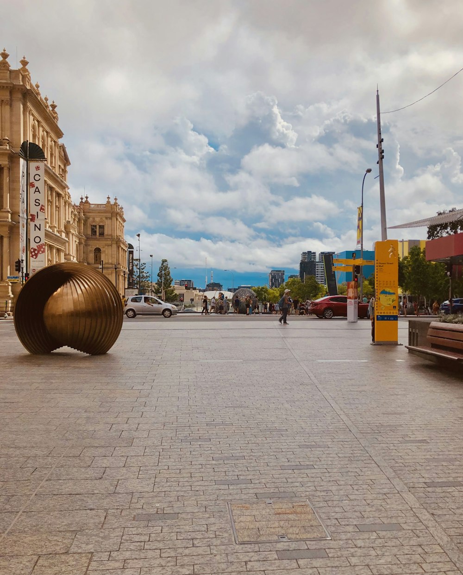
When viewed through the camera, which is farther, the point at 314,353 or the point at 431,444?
the point at 314,353

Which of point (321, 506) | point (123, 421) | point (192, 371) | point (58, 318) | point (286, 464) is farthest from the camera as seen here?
point (58, 318)

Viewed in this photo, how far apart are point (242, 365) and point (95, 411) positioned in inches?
181

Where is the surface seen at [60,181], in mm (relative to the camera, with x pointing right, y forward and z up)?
(-20431, 65875, 12662)

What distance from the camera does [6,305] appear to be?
4350 cm

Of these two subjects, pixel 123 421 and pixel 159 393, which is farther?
pixel 159 393

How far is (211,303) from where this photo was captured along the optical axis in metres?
72.1

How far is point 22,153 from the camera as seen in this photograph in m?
34.2

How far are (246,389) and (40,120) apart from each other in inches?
2270

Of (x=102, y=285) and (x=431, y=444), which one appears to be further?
(x=102, y=285)

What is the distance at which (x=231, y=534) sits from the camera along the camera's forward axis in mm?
3260

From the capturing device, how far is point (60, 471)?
4.36m

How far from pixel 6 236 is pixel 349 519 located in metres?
50.6

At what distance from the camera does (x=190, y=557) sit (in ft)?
9.77

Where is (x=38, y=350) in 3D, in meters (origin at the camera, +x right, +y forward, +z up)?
(-4.40, 12.58, -1.44)

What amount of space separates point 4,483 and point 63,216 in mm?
69173

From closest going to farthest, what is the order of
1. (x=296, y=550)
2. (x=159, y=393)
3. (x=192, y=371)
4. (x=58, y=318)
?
1. (x=296, y=550)
2. (x=159, y=393)
3. (x=192, y=371)
4. (x=58, y=318)

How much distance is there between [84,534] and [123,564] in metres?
0.46

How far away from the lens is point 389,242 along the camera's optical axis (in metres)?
15.2

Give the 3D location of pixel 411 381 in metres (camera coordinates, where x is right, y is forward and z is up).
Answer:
(2.89, 8.86, -1.51)

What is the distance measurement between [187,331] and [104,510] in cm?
1766

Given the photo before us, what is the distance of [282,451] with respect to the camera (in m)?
4.97

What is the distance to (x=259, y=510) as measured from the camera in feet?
11.8
